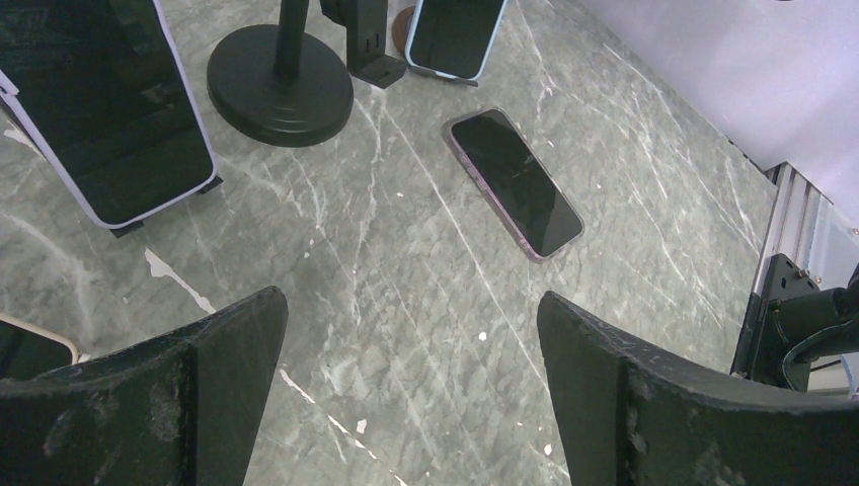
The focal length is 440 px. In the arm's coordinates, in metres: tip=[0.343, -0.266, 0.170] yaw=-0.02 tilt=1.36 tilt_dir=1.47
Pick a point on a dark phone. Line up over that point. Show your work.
Dark phone: pixel (87, 63)
Where the gripper would land: (331, 374)
Gap right in the picture ≈ -0.142 m
Gap up in the picture ≈ 0.112 m
Picture right, in the arm's axes = (cos(yaw), sin(yaw)) = (cos(-0.02), sin(-0.02)) = (1.000, -0.020)
Picture up, in the arm's axes = (-sin(yaw), cos(yaw)) = (0.020, 1.000)
Move = gap right × picture right + gap up × picture up = -0.142 × (1.000, -0.020) + 0.112 × (0.020, 1.000) = (-0.140, 0.115) m
Goal = tip + move = (0.343, -0.266) + (-0.140, 0.115) = (0.203, -0.151) m
Length of the move = √((-0.140)² + 0.115²) = 0.181 m
Already lined up (within 0.02 m)? 0.181 ≥ 0.02, so no
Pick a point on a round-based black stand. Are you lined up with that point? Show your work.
Round-based black stand: pixel (282, 95)
Where the gripper would land: (331, 374)
Gap right in the picture ≈ -0.063 m
Gap up in the picture ≈ 0.201 m
Picture right, in the arm's axes = (cos(yaw), sin(yaw)) = (cos(-0.02), sin(-0.02)) = (1.000, -0.020)
Picture up, in the arm's axes = (-sin(yaw), cos(yaw)) = (0.020, 1.000)
Move = gap right × picture right + gap up × picture up = -0.063 × (1.000, -0.020) + 0.201 × (0.020, 1.000) = (-0.059, 0.202) m
Goal = tip + move = (0.343, -0.266) + (-0.059, 0.202) = (0.284, -0.064) m
Length of the move = √((-0.059)² + 0.202²) = 0.210 m
Lined up (within 0.02 m)? 0.210 ≥ 0.02, so no
